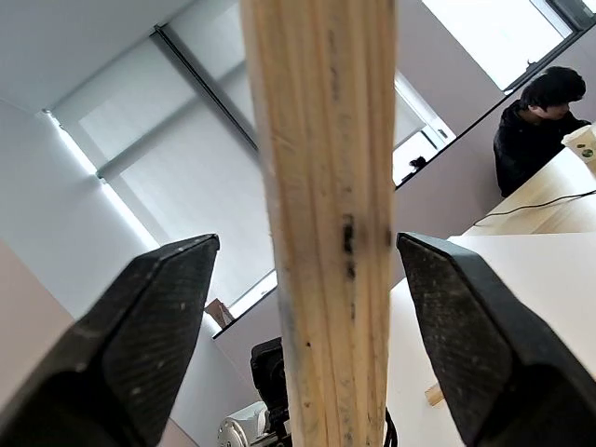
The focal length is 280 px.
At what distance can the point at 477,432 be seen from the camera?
0.062 meters

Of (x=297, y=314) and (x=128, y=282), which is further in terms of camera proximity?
(x=297, y=314)

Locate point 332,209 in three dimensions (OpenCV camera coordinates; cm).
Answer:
(0.8, -0.6, 8.4)

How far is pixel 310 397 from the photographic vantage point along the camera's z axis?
10.3 cm

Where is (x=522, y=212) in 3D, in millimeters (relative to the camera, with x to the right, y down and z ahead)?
(616, -49, 803)

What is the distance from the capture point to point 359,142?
8.1 centimetres

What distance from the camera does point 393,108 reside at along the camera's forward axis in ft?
0.274

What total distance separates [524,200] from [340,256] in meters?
1.011

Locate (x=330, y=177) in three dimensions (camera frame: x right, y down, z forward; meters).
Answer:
(0.007, -0.015, 0.082)

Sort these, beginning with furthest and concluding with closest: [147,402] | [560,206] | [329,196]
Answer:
[560,206] > [329,196] > [147,402]

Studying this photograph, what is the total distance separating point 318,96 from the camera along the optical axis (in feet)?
0.252

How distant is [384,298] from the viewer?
96 mm

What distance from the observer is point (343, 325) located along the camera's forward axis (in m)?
0.095

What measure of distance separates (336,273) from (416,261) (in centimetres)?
2.4

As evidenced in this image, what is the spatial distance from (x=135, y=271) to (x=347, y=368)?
0.076 m

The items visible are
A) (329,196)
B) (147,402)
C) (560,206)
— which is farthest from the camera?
(560,206)

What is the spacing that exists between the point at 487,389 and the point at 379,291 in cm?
4.0

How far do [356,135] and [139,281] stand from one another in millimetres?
67

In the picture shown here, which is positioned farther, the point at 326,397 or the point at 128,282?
the point at 326,397

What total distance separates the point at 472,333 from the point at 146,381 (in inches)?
2.81

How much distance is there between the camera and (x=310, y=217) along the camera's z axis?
0.083 m

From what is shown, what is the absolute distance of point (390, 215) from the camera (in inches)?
3.53

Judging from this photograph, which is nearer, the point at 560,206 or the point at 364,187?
the point at 364,187
